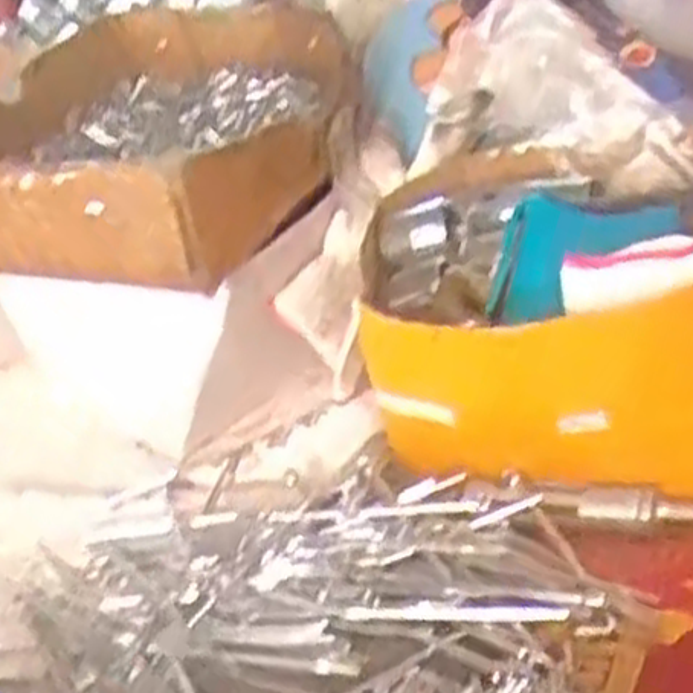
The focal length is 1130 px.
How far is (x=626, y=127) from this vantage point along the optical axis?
0.487m

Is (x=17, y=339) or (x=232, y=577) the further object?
(x=17, y=339)

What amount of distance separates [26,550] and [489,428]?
0.224 metres

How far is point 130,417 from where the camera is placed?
586 millimetres

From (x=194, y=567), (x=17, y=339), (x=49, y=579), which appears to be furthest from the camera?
(x=17, y=339)

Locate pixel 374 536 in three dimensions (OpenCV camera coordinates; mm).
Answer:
(11, 75, 445)

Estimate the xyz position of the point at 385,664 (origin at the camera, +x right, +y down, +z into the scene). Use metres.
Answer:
(0.014, 0.116, 0.404)

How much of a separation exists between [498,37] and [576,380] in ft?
0.643

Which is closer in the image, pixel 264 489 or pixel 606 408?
pixel 606 408

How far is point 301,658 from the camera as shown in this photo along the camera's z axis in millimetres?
419

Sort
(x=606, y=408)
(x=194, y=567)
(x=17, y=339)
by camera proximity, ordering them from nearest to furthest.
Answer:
(x=606, y=408), (x=194, y=567), (x=17, y=339)

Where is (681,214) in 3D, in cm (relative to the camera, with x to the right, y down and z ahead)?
(13.0, -5.2, 43.2)

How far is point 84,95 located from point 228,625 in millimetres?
330

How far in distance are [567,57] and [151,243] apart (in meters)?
0.196

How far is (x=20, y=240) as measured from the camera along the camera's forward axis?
52.2 cm

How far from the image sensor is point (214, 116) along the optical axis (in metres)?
0.599

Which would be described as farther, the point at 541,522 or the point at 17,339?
the point at 17,339

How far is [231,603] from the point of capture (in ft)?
1.448

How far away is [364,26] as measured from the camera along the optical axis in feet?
2.161

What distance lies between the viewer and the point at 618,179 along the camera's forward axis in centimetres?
49.1

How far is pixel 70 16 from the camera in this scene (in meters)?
0.868

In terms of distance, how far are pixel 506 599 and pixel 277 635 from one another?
90 mm

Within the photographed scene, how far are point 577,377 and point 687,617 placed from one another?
93mm
